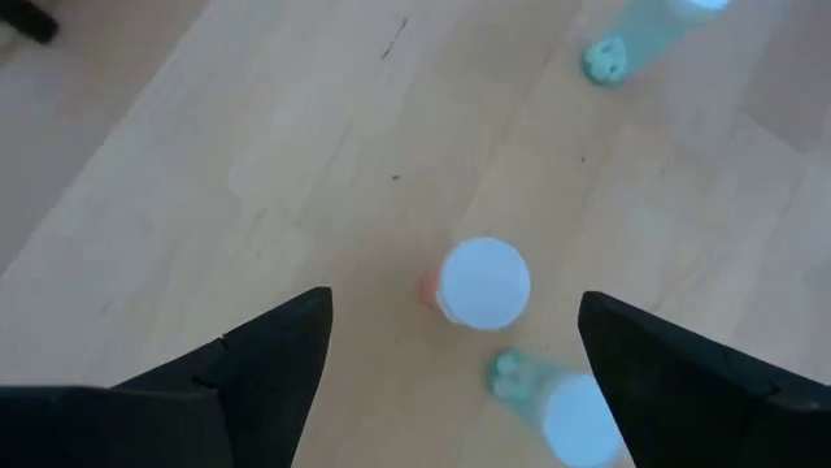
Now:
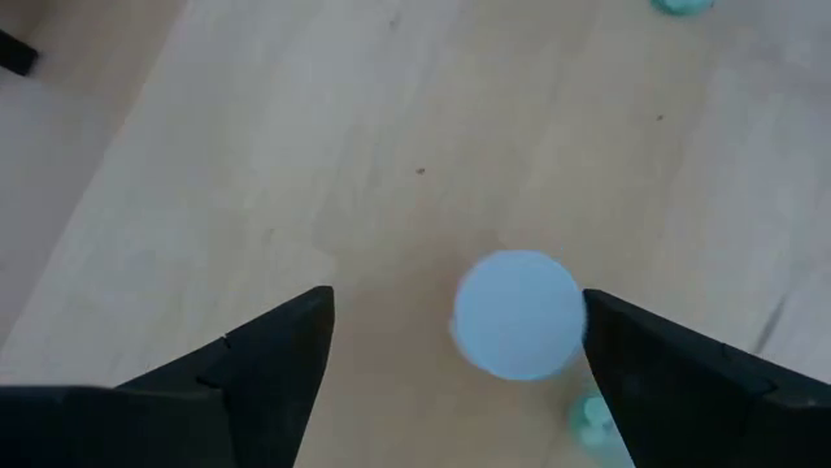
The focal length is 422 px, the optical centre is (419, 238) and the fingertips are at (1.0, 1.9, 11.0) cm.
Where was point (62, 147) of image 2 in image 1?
[70, 116]
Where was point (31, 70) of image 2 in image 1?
[51, 40]
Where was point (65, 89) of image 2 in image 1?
[76, 64]
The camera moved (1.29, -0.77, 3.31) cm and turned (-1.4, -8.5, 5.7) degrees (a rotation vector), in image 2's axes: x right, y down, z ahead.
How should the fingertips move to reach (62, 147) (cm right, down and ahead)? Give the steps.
Match in image 1: (70, 116)
Lens distortion: small
Without the rotation = (70, 116) rotated by (1.4, 8.5, -5.7) degrees = (153, 147)
Parallax in x = 153 − 62 = 91 px
Pixels from centre = 153 − 419 = -266 px
Depth = (focal length × move right − pixels from centre × move ahead) ÷ parallax = (422 × 1.29 − (-266) × 3.31) ÷ 91 = (544.38 − (-880.46)) ÷ 91 = 1424.84 ÷ 91 = 15.7 cm
Right of the camera ≈ -13.5 cm
Down from the camera ≈ -3.4 cm
From the fingertips = (right, down, depth) − fingertips = (-13.5, -3.4, 15.7) − (1.0, 1.9, 11.0) = (-14.5, -5.3, 4.7) cm
If I closed now, would that point be between the fingertips? no
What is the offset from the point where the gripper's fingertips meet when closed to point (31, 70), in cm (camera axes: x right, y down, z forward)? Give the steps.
Match in image 1: (51, 40)
Lens distortion: small
Without the rotation = (51, 40) rotated by (1.4, 8.5, -5.7) degrees = (131, 81)
Parallax in x = 131 − 31 = 100 px
Pixels from centre = 131 − 419 = -288 px
Depth = (focal length × move right − pixels from centre × move ahead) ÷ parallax = (422 × 1.29 − (-288) × 3.31) ÷ 100 = (544.38 − (-953.28)) ÷ 100 = 1497.66 ÷ 100 = 15.0 cm
Right of the camera = (x − centre x) × depth ÷ focal length = (31 − 419) × 15.0 ÷ 422 = -13.8 cm
Down from the camera = (y − centre y) × depth ÷ focal length = (70 − 238) × 15.0 ÷ 422 = -6.0 cm
From the fingertips = (right, down, depth) − fingertips = (-13.8, -6.0, 15.0) − (1.0, 1.9, 11.0) = (-14.8, -7.9, 4.0) cm
If I closed now, would that point be between the fingertips? no
